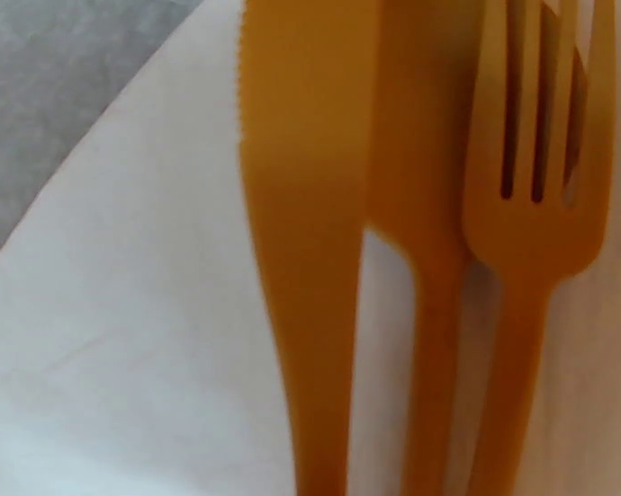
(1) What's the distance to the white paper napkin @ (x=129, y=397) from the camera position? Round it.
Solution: Its depth is about 11 centimeters.
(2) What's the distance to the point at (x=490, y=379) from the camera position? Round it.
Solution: Its depth is about 9 centimeters.
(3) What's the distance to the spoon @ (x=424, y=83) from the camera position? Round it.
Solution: Its depth is about 8 centimeters.
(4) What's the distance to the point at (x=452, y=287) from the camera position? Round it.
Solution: Its depth is about 9 centimeters.
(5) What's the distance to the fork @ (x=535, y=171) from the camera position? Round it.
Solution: Its depth is about 8 centimeters.
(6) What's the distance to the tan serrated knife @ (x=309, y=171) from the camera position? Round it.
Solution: Its depth is about 6 centimeters.
